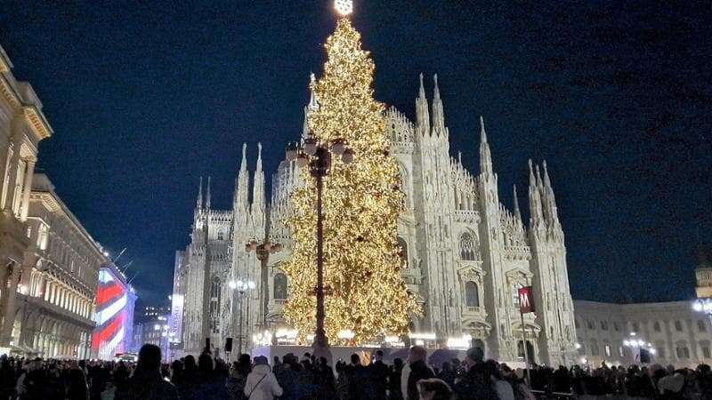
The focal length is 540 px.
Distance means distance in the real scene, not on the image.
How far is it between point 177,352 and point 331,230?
130 feet

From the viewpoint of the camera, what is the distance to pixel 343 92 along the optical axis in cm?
2477

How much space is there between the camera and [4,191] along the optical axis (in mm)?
27547

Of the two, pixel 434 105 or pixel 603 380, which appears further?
pixel 434 105

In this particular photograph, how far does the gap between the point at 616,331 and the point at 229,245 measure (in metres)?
46.0

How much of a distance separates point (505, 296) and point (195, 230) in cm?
3417

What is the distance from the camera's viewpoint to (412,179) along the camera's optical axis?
4453 centimetres

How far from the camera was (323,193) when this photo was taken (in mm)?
23281

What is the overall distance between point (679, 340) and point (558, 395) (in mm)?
61022

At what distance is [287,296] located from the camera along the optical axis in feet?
130

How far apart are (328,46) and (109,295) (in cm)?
6590

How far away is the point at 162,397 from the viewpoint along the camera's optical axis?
4.73 m

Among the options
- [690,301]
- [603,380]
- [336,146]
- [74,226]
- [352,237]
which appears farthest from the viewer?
[690,301]

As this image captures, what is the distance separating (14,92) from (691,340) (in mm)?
70583

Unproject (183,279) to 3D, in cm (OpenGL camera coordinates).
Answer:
(-2225, -1029, -6919)

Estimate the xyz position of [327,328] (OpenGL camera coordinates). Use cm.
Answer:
(-118, -542, -2258)

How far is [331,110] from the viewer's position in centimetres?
2450

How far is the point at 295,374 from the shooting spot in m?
8.34

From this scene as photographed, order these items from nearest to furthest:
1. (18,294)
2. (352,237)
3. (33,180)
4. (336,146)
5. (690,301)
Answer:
(336,146)
(352,237)
(18,294)
(33,180)
(690,301)

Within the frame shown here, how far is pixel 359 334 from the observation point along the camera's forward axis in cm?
2277

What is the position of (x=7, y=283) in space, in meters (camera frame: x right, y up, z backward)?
(-18.25, -4.36, -28.05)

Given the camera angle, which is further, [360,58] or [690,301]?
[690,301]

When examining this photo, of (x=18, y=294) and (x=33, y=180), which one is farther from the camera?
(x=33, y=180)
